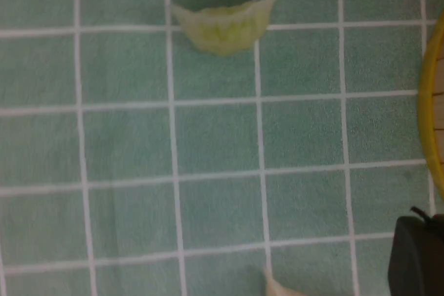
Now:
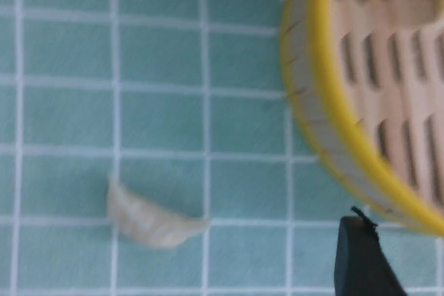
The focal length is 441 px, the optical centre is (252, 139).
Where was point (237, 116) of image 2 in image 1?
[379, 189]
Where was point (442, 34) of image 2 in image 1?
out of view
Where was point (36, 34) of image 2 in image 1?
[186, 132]
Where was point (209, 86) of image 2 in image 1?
[349, 162]
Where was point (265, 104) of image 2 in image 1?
[406, 174]
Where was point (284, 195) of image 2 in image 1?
hidden
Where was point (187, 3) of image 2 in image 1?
[319, 82]
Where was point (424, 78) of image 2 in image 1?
out of view
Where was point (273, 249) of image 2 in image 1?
out of view
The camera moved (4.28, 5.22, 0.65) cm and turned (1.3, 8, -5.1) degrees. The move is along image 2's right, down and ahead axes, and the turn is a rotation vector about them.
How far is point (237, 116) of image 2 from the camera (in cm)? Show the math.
In image 1: (379, 189)
Lens distortion: small
With the camera's turn undone = (379, 189) rotated by (-1.3, -8, 5.1) degrees = (310, 206)
Shift in y = 206 - 116 = 90 px
Pixels from centre = 206 - 139 = 67 px
Depth = (focal length * move down - pixels from centre * move ahead) / shift = (441 * 5.22 - 67 * 0.65) / 90 = (2302.02 - 43.55) / 90 = 2258.47 / 90 = 25.1 cm
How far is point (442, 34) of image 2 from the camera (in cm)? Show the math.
In image 1: out of view, so can't triangulate
Depth: about 25.3 cm
